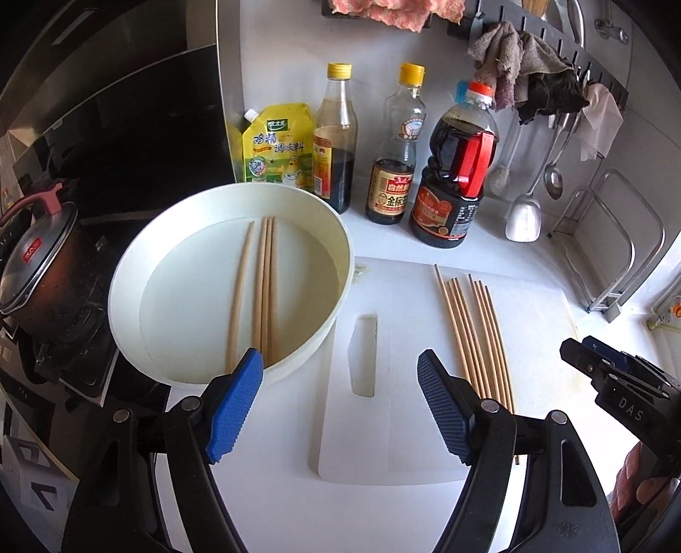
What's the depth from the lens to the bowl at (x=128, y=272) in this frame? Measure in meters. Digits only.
0.247
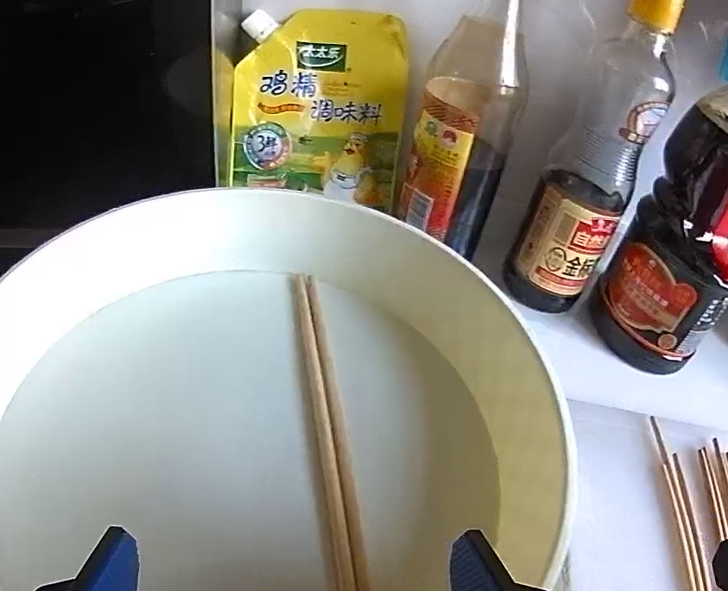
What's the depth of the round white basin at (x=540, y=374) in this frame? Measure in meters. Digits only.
0.238
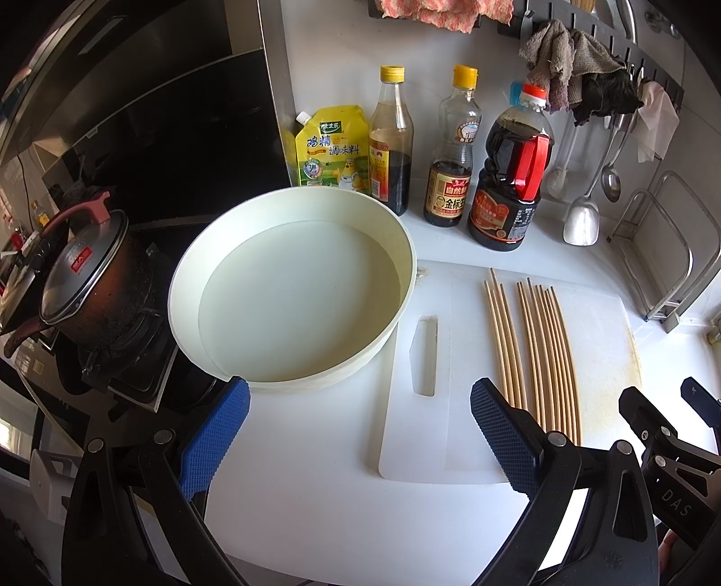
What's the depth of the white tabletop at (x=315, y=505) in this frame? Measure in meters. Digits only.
0.208
